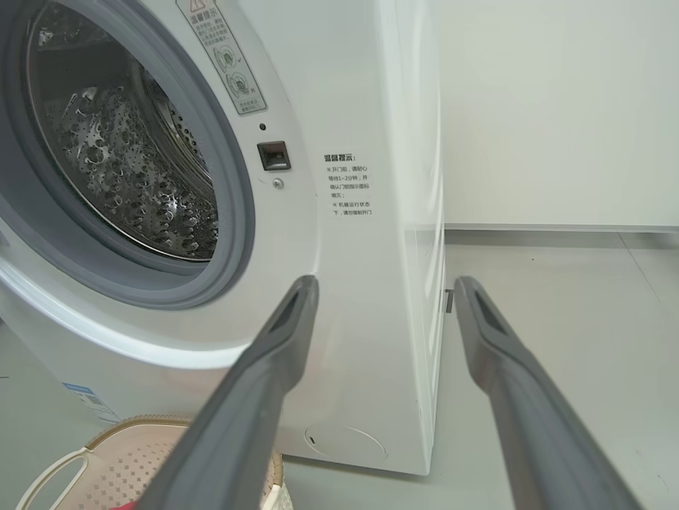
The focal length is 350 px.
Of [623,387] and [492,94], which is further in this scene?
[492,94]

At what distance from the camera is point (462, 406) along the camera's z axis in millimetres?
577

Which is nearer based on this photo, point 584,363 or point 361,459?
point 361,459

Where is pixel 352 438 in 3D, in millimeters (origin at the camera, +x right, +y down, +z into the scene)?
(15, 245, 448)

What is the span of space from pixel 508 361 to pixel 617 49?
0.911 meters

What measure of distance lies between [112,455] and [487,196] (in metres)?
0.938

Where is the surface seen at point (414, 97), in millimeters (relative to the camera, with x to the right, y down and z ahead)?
(63, -133, 299)

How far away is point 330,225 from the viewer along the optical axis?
275 millimetres

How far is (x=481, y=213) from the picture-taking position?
938 millimetres

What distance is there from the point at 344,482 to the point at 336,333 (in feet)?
1.037

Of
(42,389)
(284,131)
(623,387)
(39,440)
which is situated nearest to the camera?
(284,131)

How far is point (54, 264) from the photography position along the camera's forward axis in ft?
1.438

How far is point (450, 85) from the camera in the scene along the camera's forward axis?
808mm

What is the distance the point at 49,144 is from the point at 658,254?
1266 mm

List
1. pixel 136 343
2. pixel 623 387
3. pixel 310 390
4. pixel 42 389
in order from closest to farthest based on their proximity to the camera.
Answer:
pixel 310 390
pixel 136 343
pixel 623 387
pixel 42 389

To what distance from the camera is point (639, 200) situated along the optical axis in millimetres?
792

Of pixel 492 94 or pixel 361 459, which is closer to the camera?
pixel 361 459

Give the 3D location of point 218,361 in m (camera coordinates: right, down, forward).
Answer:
(-0.148, 0.130, 0.428)

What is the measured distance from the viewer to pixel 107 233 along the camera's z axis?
1.621 ft

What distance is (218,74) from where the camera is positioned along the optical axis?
0.859 ft

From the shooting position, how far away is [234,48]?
24.8 centimetres

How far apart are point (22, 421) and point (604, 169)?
1404 mm

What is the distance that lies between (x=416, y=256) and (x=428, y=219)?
5.11 inches
